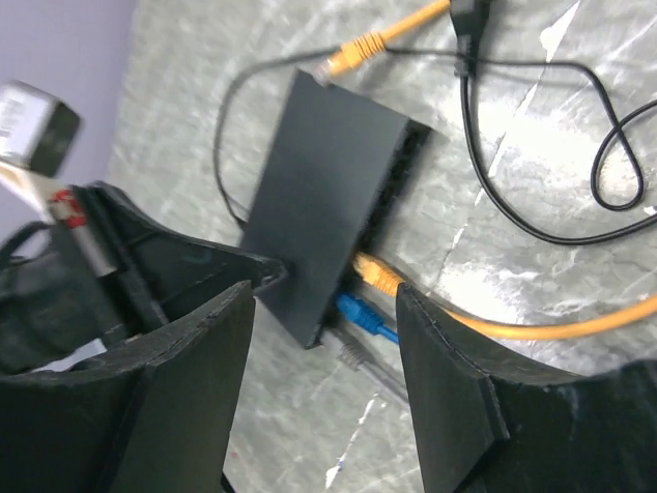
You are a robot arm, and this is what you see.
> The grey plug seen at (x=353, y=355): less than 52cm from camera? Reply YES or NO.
YES.
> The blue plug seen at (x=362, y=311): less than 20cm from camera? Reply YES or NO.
NO.
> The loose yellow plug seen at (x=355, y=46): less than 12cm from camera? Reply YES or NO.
NO.
